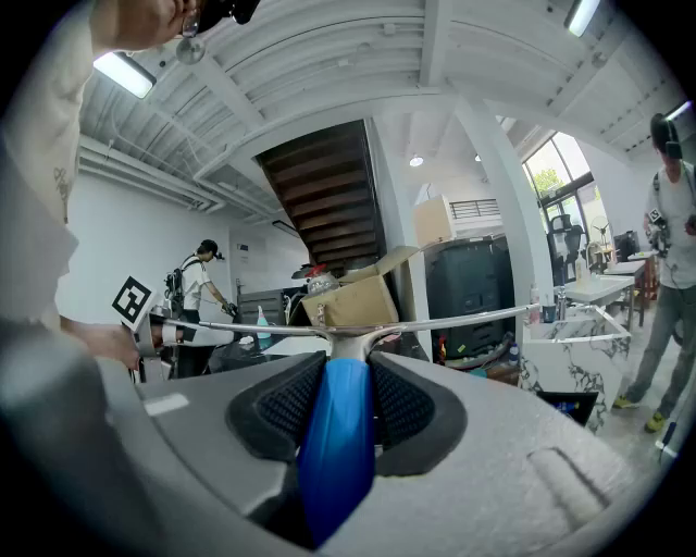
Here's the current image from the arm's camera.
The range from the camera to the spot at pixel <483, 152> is 0.9 m.
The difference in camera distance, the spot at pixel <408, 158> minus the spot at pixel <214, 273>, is 2.1 m.
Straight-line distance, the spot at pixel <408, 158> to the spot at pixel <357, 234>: 3.8 m.
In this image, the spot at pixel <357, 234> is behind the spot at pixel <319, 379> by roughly 2.6 m.
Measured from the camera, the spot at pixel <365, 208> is 2.3 m away.
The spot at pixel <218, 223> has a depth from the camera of 2.3 m.
